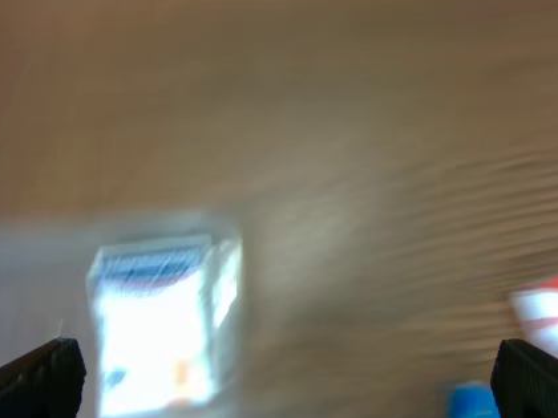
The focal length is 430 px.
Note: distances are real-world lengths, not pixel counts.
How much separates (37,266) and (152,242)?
0.317 feet

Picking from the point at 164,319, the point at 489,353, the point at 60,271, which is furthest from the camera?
the point at 60,271

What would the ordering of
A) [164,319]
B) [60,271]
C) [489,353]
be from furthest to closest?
[60,271]
[489,353]
[164,319]

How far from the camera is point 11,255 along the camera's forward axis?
14.05 inches

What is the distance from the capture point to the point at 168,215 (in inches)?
14.07

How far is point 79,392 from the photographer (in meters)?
0.097

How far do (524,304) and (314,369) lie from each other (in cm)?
17.1

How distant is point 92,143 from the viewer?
372mm

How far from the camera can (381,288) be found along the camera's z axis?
0.339 metres

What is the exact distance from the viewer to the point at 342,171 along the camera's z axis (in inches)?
14.09

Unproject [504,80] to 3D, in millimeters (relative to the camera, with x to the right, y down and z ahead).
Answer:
(194, -111, 366)

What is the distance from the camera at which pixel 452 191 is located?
13.82 inches

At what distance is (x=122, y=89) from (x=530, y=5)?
0.370 meters

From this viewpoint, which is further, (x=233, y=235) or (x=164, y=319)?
(x=233, y=235)

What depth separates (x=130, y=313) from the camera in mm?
307

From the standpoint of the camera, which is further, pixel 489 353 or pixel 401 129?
pixel 401 129

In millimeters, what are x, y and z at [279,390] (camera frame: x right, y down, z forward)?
(1, 139, 329)

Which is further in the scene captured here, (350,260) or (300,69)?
(300,69)

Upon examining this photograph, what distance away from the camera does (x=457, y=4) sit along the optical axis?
1.250 feet

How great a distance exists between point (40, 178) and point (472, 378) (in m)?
0.386

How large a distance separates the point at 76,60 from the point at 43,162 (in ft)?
0.321

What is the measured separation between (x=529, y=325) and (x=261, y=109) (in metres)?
0.276

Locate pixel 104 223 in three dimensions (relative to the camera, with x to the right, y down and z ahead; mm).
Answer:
(-145, 12, 359)
